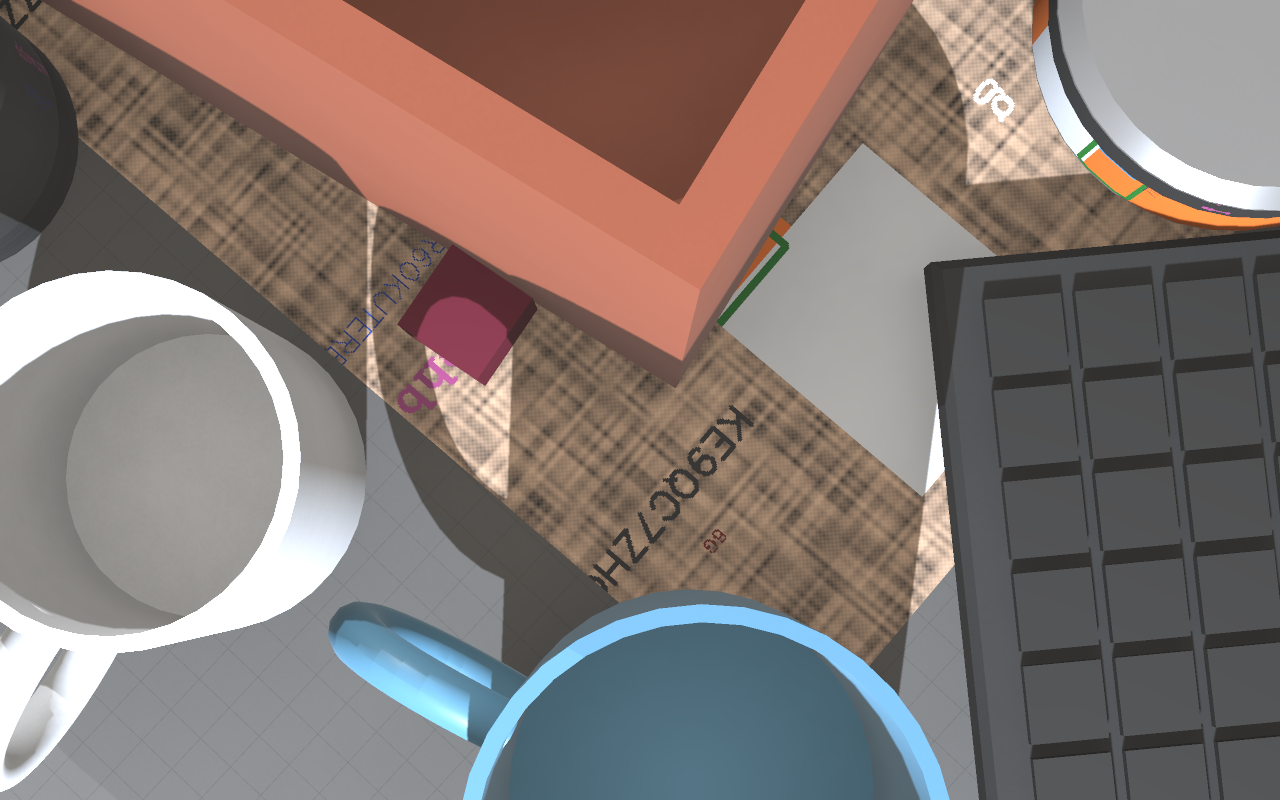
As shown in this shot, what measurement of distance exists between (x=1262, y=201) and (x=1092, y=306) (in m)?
0.04

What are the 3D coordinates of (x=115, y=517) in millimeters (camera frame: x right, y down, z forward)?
(-112, 25, 421)

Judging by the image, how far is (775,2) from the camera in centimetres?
42.9

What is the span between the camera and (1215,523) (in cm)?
40.7

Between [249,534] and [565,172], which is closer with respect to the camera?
[565,172]

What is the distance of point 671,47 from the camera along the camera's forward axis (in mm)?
428

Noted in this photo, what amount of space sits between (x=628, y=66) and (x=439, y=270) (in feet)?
0.21

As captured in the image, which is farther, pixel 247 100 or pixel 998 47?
pixel 998 47

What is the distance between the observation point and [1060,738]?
0.40m

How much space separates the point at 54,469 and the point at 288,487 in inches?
3.68

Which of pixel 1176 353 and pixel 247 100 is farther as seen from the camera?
pixel 1176 353

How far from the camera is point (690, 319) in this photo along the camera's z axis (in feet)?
0.96

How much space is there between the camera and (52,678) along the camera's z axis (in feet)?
1.30

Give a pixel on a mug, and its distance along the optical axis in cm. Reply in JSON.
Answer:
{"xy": [152, 485], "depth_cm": 42.1}

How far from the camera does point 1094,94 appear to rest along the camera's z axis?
39.8 cm

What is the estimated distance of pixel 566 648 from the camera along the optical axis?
328mm

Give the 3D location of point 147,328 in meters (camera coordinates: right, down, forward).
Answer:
(-0.100, -0.015, 0.401)
